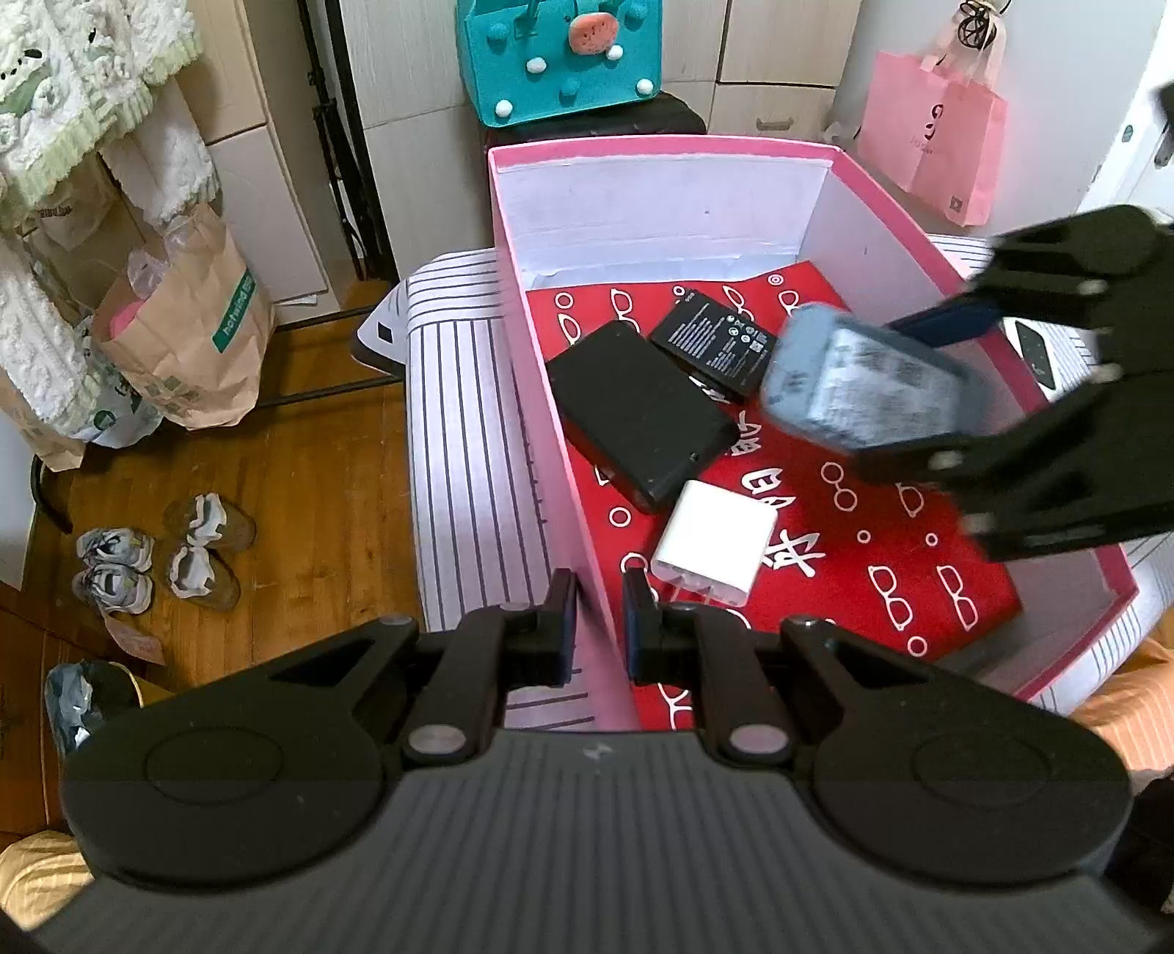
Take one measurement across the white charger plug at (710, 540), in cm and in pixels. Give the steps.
Real span ≈ 4.3 cm
Opposite edges: (666, 524), (762, 560)
Span in pixels = √((762 − 666)² + (560 − 524)²) = 103 px
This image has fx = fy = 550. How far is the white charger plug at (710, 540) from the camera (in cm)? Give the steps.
Distance = focal length × real span ÷ span in pixels = 550 × 4.3 ÷ 103 = 23.0 cm
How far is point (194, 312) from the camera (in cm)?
71.2
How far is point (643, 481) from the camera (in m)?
0.243
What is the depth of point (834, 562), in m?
0.233
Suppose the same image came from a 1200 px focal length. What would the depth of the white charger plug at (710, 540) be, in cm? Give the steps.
Distance = focal length × real span ÷ span in pixels = 1200 × 4.3 ÷ 103 = 50.1 cm
